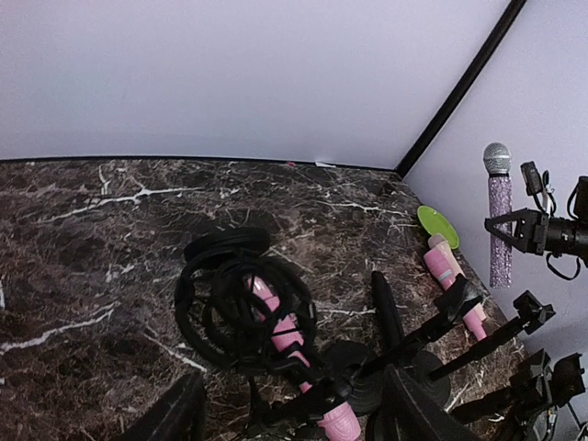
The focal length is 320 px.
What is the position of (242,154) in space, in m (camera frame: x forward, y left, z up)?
(0.668, 0.096, 0.146)

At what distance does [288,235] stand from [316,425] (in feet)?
1.03

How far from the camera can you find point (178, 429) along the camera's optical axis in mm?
62

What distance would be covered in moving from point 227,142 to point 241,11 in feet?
0.89

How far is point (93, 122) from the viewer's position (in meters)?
0.45

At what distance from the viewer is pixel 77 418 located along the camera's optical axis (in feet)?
0.74

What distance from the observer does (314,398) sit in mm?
184

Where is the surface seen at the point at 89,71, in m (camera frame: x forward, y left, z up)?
(0.380, 0.302, 0.232)

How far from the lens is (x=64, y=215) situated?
377mm

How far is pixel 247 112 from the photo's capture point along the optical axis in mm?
588

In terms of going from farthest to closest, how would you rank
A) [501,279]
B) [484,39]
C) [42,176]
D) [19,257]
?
1. [484,39]
2. [501,279]
3. [42,176]
4. [19,257]

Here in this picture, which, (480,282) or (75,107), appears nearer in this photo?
(75,107)

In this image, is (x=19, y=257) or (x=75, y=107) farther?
(x=75, y=107)

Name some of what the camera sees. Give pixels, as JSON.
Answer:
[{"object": "shock mount", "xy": [241, 308]}]

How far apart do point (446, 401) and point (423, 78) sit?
0.74m

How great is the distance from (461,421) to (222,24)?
63.4cm

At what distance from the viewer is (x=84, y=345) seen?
281 mm

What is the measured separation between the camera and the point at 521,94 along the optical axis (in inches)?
25.50
